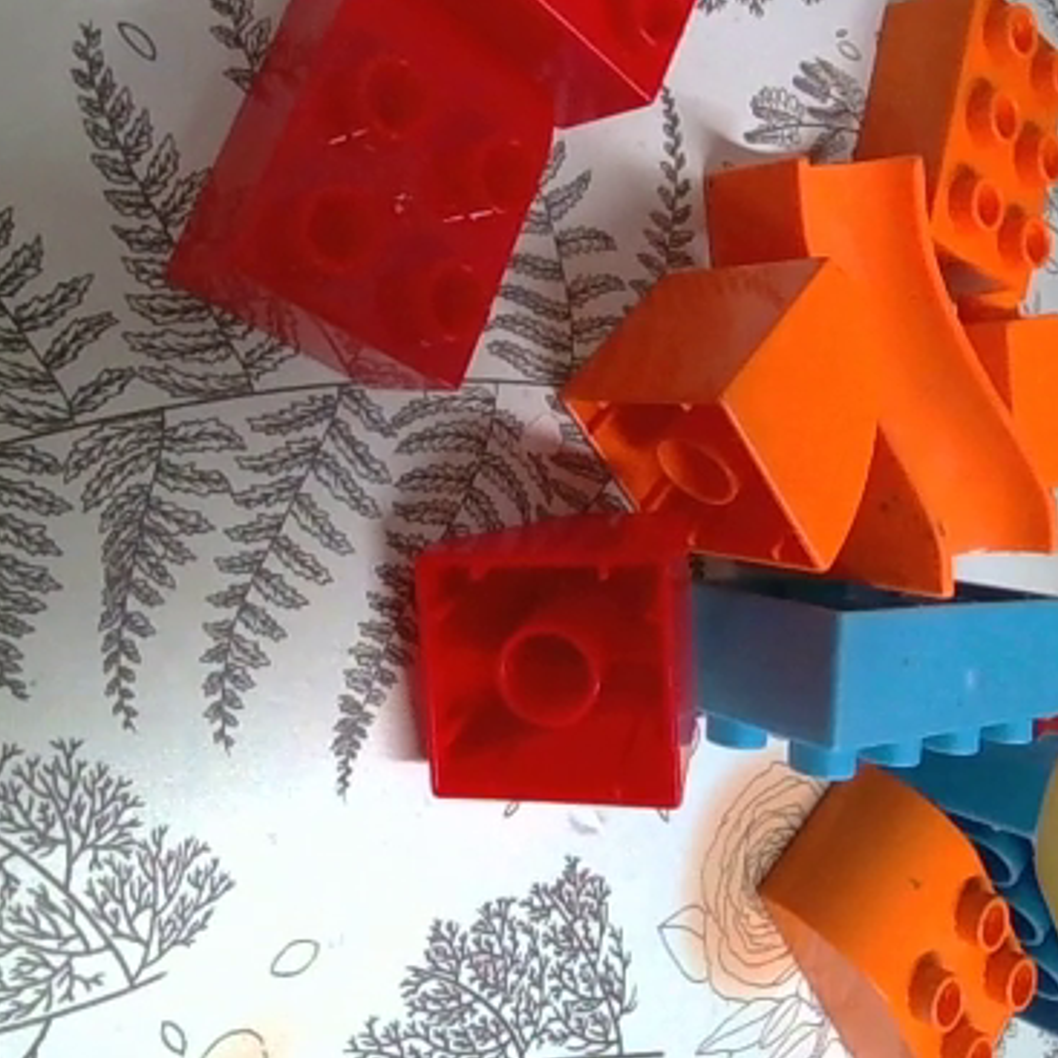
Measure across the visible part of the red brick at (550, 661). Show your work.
Real size ≈ 3.4 cm
Edge pixels: (416, 661), (687, 661)
Size in the image = 687 − 416 = 271 px
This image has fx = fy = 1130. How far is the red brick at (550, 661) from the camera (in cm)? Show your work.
Distance = focal length × real size ÷ size in the image = 1130 × 3.4 ÷ 271 = 14.2 cm
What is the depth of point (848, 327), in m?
0.151
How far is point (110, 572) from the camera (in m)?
0.126
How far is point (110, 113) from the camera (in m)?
0.125
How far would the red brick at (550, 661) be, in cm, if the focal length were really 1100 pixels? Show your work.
Distance = focal length × real size ÷ size in the image = 1100 × 3.4 ÷ 271 = 13.8 cm
